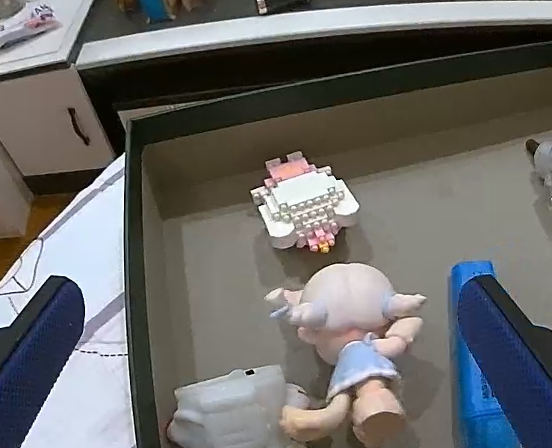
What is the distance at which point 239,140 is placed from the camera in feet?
0.756

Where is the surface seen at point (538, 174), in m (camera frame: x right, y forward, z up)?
(0.151, 0.233, 0.023)

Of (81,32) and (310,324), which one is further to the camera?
(81,32)

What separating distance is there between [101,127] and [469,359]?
997 mm

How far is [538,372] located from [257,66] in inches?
35.96

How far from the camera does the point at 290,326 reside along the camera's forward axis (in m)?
0.205

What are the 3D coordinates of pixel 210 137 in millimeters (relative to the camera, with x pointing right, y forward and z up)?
(-33, 225, 43)

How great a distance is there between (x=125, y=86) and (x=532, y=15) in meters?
0.932

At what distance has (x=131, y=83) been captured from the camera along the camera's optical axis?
92.1 centimetres

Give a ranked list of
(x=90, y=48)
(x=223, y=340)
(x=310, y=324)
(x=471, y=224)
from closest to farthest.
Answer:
(x=310, y=324) < (x=223, y=340) < (x=471, y=224) < (x=90, y=48)

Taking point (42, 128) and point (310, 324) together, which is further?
point (42, 128)

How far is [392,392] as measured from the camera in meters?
0.148

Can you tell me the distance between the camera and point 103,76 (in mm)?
895

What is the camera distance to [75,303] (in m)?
0.106

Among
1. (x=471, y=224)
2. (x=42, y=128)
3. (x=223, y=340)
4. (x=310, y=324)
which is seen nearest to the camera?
(x=310, y=324)

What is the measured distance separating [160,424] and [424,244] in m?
0.147

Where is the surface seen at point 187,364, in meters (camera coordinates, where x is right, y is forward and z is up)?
(-0.038, 0.193, -0.063)

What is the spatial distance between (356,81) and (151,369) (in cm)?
16.3

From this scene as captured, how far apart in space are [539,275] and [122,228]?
0.221 metres

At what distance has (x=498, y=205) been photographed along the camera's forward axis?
22.9cm

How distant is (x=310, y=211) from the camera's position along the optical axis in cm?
20.5

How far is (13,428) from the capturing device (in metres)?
0.073

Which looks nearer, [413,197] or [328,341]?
[328,341]
